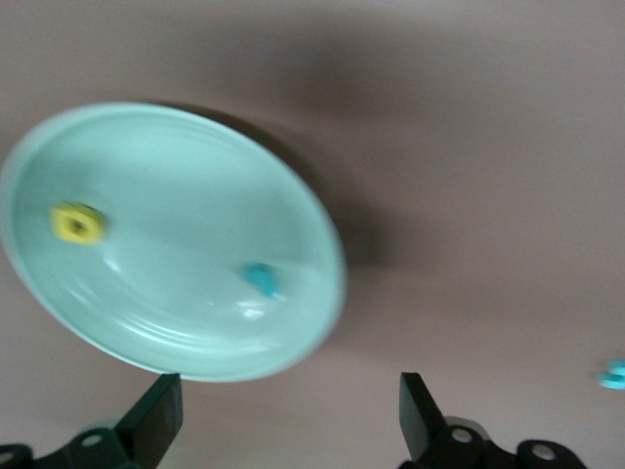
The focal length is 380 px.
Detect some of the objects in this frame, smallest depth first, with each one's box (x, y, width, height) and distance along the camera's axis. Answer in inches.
yellow plastic piece: [51, 203, 53, 41], 9.1 in
blue plastic piece: [244, 263, 33, 35], 9.6 in
light green plate: [0, 103, 346, 278], 9.7 in

